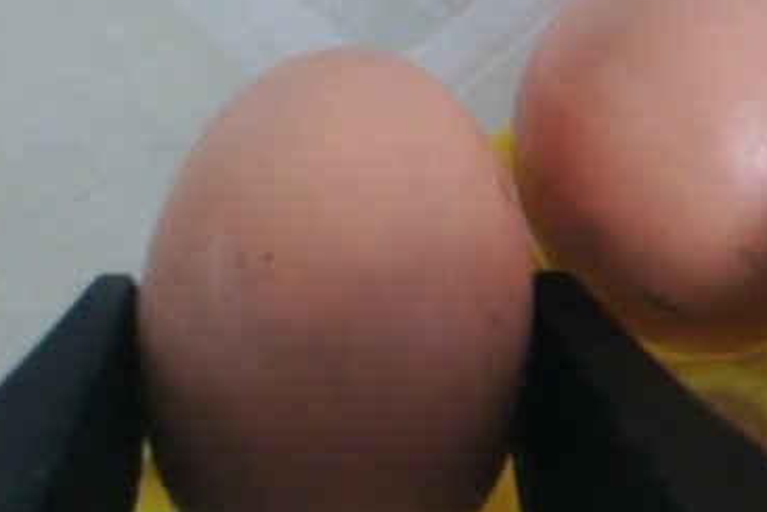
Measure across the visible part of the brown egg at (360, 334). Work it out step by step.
Physical size ≈ 3.7 cm
Endpoints: (143, 291), (521, 367)
Apparent size = √((521 - 143)² + (367 - 291)²) = 386 px
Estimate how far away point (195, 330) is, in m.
0.094
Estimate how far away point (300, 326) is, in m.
0.090
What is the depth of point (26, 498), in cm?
7.7
